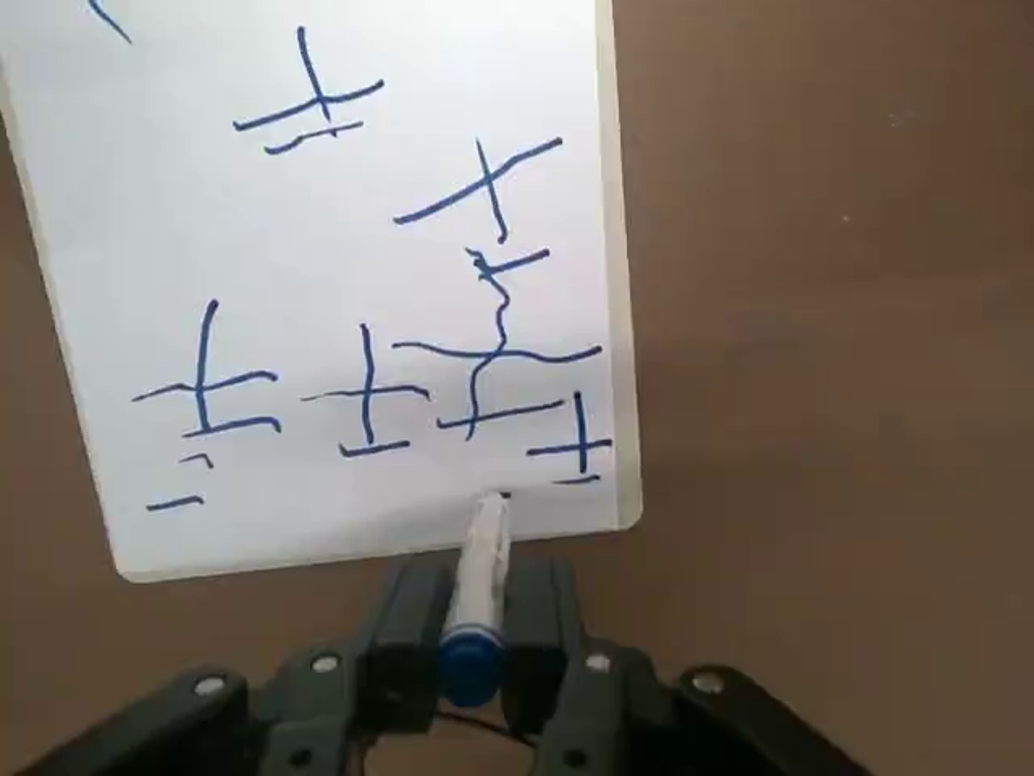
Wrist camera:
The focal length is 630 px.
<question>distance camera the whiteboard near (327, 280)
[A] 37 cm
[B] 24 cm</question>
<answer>[B]</answer>
